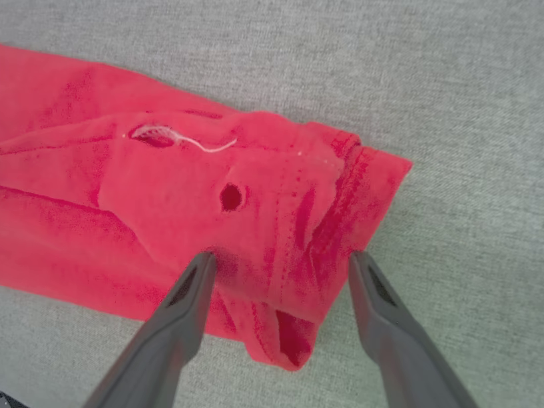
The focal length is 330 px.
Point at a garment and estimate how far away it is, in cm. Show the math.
Location: (50, 175)
Endpoints: (69, 301), (135, 73)
Apparent span = sqrt((135 - 69)^2 + (301 - 73)^2) = 237 px
Actual span: about 11.6 cm
Distance = focal length * actual span / apparent span = 330 * 11.6 / 237 = 16.2 cm
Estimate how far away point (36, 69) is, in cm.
15.7
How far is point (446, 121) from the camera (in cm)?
12.6
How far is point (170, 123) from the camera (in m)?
0.115
